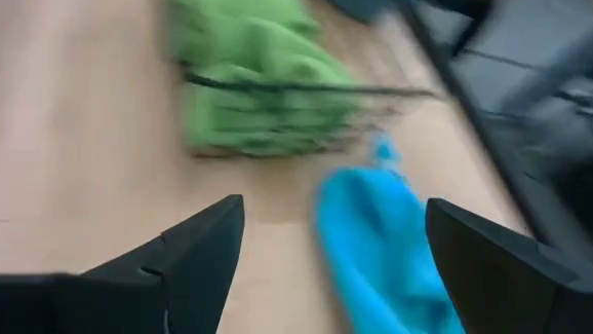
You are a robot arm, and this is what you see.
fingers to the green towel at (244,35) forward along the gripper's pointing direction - 0.209 m
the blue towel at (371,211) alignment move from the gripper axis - right: 0.049 m, then down: 0.103 m
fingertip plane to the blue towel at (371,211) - 0.170 m
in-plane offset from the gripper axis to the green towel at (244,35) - left: 0.065 m, then up: 0.048 m
